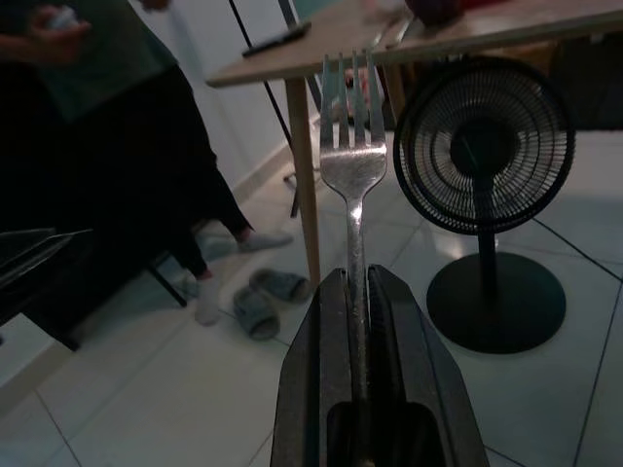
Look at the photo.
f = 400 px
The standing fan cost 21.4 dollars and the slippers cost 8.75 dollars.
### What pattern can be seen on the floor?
large tiles with dark grout lines

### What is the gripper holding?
a fork

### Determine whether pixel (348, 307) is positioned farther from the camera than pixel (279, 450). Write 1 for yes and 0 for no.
1

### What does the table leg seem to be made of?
wood

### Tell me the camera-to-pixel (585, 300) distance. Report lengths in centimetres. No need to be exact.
Close to 87 cm.

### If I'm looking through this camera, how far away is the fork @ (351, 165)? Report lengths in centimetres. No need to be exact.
About 13 cm from the camera.

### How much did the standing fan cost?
21.4 dollars

